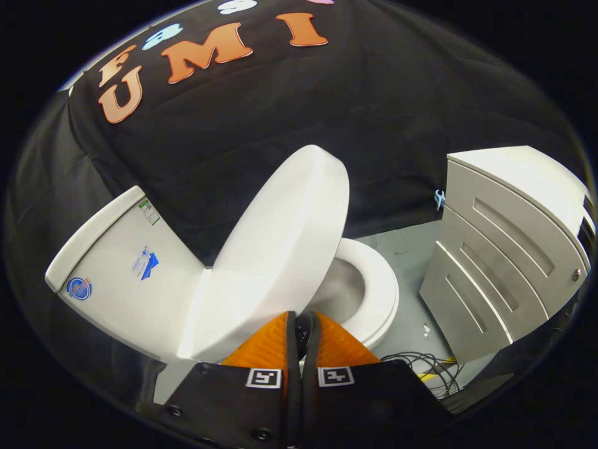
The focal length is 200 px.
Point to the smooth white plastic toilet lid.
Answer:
[283, 249]

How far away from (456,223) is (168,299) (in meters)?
0.739

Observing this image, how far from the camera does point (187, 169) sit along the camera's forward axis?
900 mm

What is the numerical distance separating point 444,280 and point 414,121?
0.911 m

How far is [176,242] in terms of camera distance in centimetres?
50.8

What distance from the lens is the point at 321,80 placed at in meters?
0.671

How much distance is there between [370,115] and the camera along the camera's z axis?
0.797 meters

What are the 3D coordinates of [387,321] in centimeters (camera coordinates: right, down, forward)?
(16.3, 20.4, 30.1)

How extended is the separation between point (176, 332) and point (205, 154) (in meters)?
0.884

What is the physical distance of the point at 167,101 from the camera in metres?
0.614

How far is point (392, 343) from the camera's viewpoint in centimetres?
57.6

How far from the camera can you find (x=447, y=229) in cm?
43.6

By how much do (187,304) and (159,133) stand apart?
93.3cm

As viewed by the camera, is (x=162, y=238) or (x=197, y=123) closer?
(x=162, y=238)

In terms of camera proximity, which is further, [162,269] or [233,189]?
[233,189]

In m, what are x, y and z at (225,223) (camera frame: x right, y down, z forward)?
(-0.439, -0.008, 1.151)

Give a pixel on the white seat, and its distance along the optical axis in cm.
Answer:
[378, 293], 34.8 cm

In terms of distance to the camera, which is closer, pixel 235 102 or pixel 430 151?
pixel 235 102

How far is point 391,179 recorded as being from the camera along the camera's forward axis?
1046 mm
